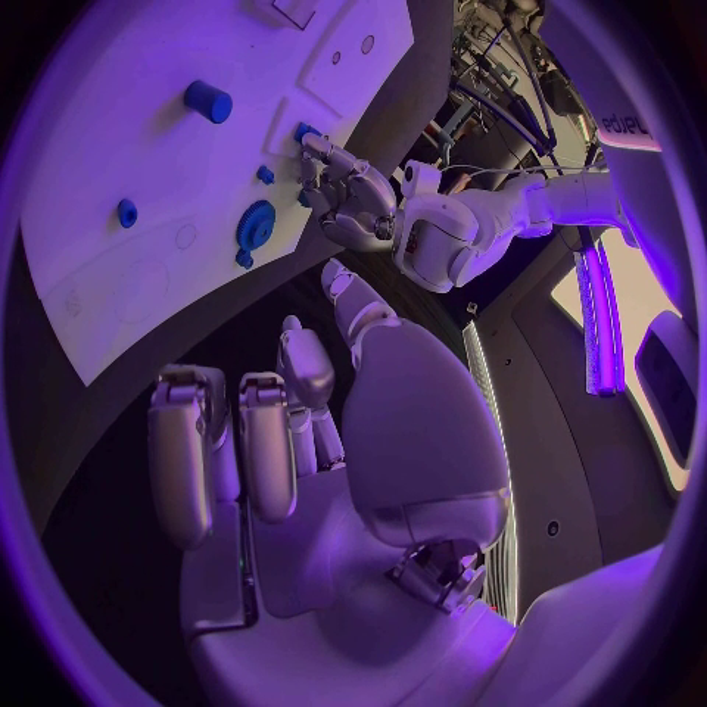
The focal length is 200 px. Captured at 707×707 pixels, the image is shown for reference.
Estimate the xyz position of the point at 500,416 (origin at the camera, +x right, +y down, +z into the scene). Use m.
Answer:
(1.510, 0.498, 1.593)

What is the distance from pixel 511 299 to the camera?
7.272 feet

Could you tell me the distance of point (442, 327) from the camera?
249.3 centimetres

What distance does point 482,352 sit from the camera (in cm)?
227.8

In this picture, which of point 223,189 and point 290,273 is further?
point 290,273

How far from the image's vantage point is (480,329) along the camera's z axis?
8.300ft

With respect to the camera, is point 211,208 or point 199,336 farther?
point 199,336

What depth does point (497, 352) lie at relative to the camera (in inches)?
80.49

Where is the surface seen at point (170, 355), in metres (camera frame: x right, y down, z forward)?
(-0.263, 0.003, 0.226)

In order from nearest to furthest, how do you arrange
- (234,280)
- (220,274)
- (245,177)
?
(245,177)
(220,274)
(234,280)

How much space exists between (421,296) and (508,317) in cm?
125.2

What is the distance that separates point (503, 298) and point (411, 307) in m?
1.682

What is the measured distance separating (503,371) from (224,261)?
8.217ft

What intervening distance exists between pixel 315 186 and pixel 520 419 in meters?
2.101

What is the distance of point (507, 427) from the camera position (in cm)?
145.6

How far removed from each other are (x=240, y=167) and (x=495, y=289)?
339.3 centimetres

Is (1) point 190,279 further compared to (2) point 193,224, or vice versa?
(1) point 190,279

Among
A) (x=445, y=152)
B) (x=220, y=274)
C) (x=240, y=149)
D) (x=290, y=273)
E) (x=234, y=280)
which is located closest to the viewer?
(x=240, y=149)

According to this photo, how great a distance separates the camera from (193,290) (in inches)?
7.92

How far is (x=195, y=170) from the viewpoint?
0.109 meters

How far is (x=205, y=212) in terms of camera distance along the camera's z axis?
5.89 inches

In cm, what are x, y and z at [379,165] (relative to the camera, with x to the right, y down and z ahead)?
(8.7, -41.0, 44.7)

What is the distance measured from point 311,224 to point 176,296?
298 mm
